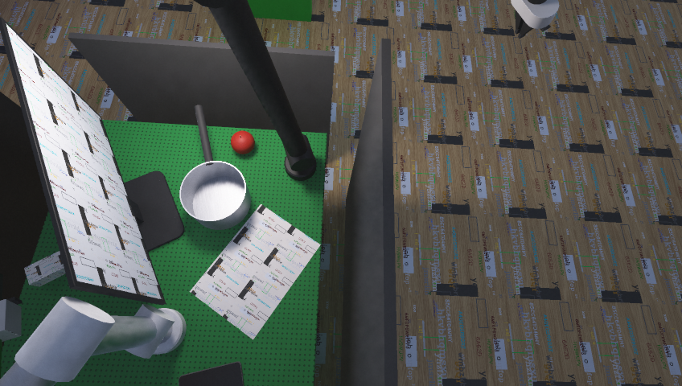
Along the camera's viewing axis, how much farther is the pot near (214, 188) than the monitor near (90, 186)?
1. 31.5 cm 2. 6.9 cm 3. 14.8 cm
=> 1
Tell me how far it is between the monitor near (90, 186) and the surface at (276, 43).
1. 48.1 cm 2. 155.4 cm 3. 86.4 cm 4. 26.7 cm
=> 2
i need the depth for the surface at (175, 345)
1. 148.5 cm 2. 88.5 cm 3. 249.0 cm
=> 2
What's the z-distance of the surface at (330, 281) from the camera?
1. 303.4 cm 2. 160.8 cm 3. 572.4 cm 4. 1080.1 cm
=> 2
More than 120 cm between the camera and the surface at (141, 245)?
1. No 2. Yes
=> 1
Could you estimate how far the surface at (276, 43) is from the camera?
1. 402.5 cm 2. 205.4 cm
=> 2
